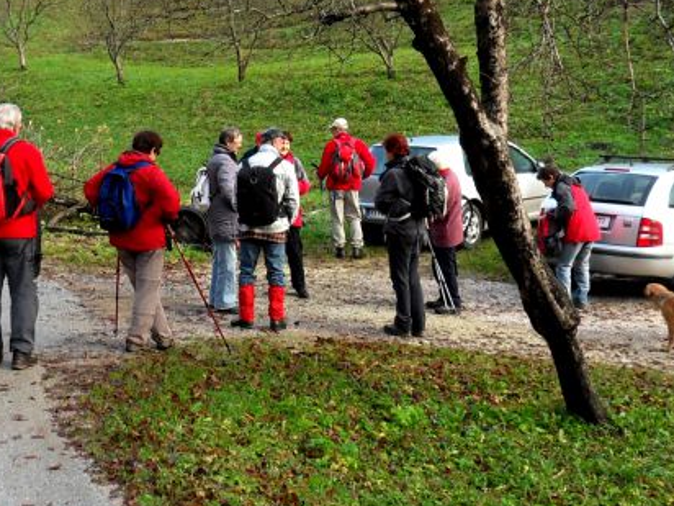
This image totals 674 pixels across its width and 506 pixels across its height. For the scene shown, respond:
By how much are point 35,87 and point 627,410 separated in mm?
34825

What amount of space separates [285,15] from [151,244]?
2.17m

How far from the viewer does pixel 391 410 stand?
7301 mm

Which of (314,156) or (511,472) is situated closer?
(511,472)

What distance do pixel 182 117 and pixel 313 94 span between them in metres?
4.10

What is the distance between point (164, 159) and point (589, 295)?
585 inches

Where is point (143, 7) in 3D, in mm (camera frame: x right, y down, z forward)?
(-1524, -1922, 8099)

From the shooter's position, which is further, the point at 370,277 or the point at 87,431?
the point at 370,277

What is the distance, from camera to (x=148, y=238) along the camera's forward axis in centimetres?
811

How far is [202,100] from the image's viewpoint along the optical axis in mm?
33780

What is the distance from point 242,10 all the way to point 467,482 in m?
3.48

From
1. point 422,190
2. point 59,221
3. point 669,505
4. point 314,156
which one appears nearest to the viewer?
point 669,505

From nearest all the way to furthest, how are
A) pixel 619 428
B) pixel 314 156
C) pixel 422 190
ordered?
pixel 619 428, pixel 422 190, pixel 314 156

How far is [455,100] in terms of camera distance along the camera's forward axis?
21.7ft

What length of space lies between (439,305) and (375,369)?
11.1 feet

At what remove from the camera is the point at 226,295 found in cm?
1076

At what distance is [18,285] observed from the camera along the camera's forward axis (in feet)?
25.9

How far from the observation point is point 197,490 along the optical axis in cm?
542

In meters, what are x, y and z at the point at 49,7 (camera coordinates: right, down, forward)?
(-13.53, -11.50, 48.24)

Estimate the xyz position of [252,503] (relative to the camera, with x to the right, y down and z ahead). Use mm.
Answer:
(-417, 1202, 5322)

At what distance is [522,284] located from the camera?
22.9ft

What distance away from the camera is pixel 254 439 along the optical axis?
6.38m

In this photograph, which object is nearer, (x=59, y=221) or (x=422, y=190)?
(x=422, y=190)
